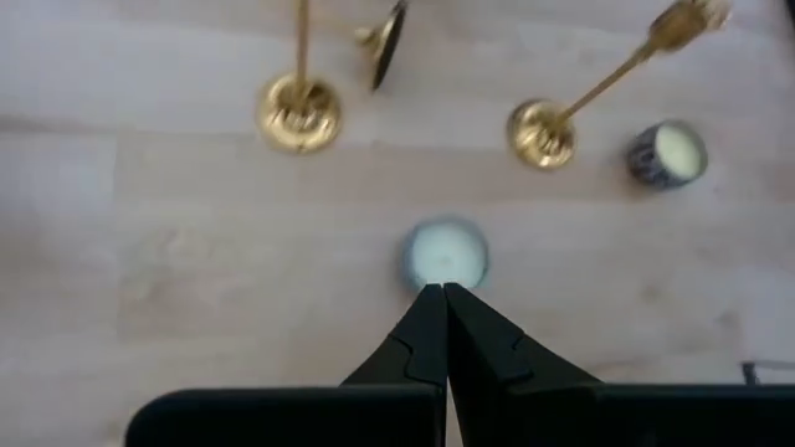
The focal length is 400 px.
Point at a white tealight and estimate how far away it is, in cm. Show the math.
Position in the image: (677, 150)
Opposite edges: (658, 132), (698, 172)
Apparent span = sqrt((698 - 658)^2 + (172 - 132)^2) = 57 px
Physical span: about 5.1 cm
Depth = focal length * physical span / apparent span = 400 * 5.1 / 57 = 35.8 cm
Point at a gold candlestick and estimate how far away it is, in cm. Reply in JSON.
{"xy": [542, 135], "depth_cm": 36.2}
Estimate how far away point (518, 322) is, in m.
0.321
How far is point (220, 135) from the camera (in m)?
0.307
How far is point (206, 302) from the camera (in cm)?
27.7
